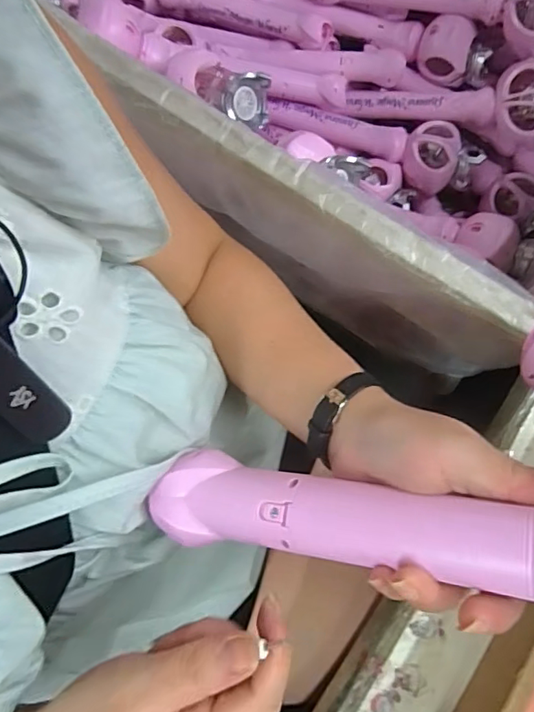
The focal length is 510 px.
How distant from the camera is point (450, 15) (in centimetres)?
58.4

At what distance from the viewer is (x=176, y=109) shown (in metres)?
0.41

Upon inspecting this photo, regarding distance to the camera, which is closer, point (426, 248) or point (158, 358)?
point (158, 358)

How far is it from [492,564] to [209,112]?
0.38 metres

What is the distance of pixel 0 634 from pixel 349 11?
0.75 metres

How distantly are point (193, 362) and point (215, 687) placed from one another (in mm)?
147

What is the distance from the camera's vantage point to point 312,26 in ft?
2.08

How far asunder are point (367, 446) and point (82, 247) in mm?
158

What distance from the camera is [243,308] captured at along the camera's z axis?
0.34m

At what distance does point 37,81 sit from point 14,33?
0.01 meters

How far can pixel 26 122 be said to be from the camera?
0.17 metres

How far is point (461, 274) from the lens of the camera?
35.6cm

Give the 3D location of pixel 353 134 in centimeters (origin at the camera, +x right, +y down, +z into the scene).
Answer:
(12.7, -31.4, 66.4)

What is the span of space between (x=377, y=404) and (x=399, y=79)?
0.55m

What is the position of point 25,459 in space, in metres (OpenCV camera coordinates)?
(-0.095, 0.038, 0.245)

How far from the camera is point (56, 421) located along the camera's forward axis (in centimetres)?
23.9

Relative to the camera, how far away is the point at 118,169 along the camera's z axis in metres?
0.19

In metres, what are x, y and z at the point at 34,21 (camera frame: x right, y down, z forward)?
(-0.064, -0.099, 0.152)

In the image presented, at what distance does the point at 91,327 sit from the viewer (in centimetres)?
23.9
